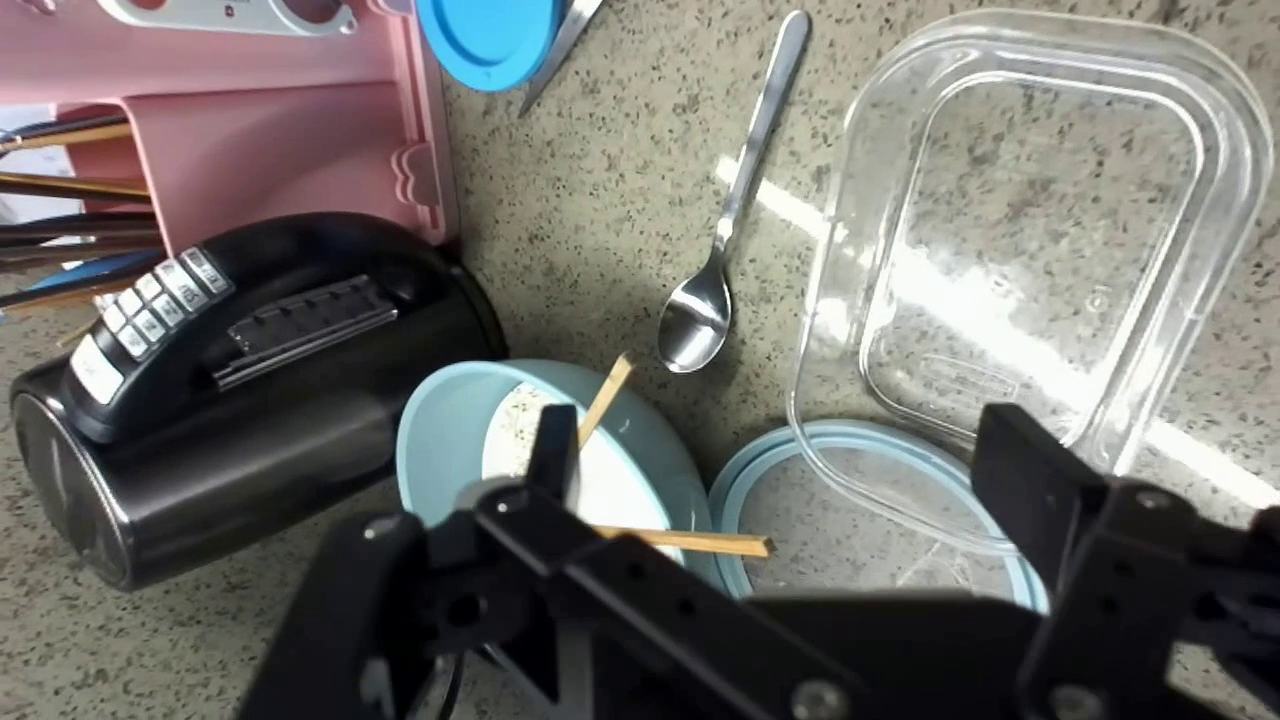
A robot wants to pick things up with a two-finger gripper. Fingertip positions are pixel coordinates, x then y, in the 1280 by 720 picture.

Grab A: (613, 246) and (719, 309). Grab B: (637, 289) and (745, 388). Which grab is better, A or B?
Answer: B

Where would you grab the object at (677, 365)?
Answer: [[667, 279], [747, 345]]

